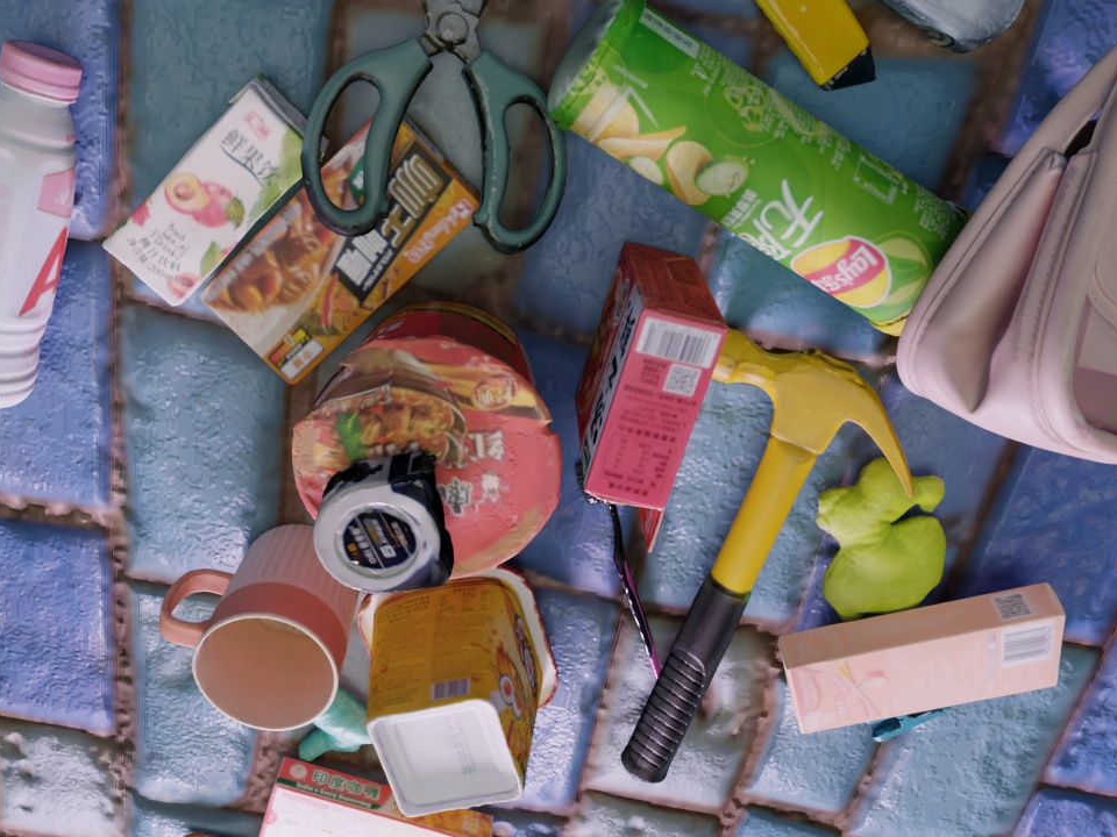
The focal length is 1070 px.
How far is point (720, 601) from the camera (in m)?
0.622
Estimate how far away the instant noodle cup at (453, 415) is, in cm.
58.5
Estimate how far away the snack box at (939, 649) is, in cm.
65.3
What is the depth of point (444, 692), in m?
0.593
